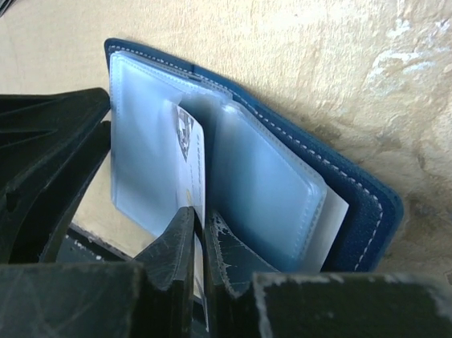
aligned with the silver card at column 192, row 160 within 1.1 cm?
No

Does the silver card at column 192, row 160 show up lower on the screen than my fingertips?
No

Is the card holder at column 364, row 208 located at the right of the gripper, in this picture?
Yes

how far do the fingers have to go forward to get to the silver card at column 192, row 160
1 cm

